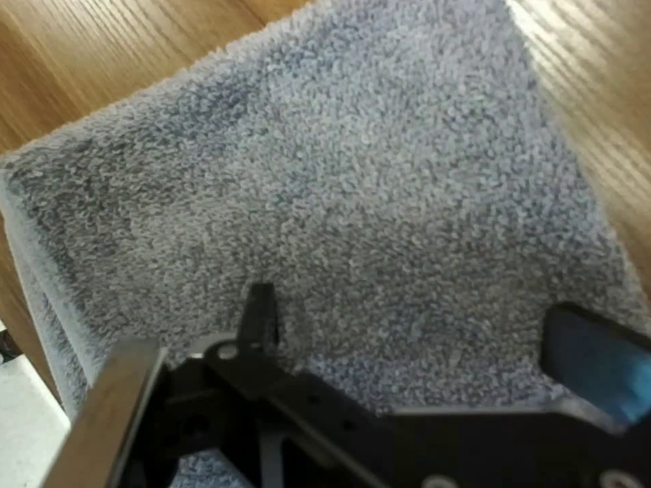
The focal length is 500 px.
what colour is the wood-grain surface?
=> Brown
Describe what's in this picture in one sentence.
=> A folded grey towel lies on a wood-grain surface, with black gripper parts in the foreground and a bit of something white at the lower left.
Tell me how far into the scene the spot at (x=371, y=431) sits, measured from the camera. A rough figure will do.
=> Approx. 0.09 meters
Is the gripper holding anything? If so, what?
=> Nothing visible between the fingers
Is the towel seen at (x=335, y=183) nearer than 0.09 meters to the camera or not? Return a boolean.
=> False
